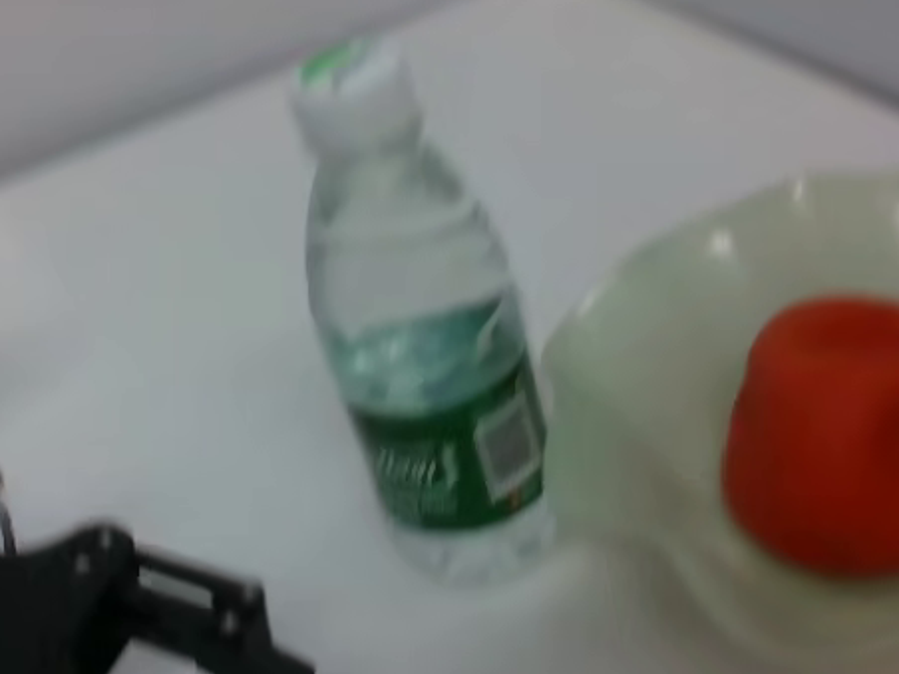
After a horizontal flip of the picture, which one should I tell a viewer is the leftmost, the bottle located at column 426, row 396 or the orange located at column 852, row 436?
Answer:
the orange
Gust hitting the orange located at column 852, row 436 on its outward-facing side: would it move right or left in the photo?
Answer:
left
